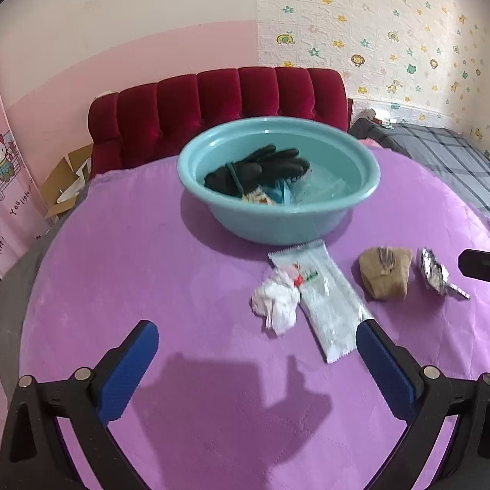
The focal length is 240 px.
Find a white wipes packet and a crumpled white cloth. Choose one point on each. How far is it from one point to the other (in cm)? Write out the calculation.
White wipes packet: pixel (327, 303), depth ≈ 21.4 cm
Crumpled white cloth: pixel (275, 301), depth ≈ 19.5 cm
Offset across the image ≈ 5.2 cm
Depth offset = 21.4 − 19.5 = 1.9 cm
Straight-line distance = √(offset across the image² + depth offset²) = √(5.2² + 1.9²) = 5.5 cm
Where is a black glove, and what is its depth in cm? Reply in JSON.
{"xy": [259, 171], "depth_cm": 27.3}
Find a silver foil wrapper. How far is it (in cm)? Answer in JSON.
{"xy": [434, 274], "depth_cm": 21.4}
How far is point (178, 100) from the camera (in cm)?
74.6
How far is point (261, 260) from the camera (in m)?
0.265
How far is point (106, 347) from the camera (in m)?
0.194
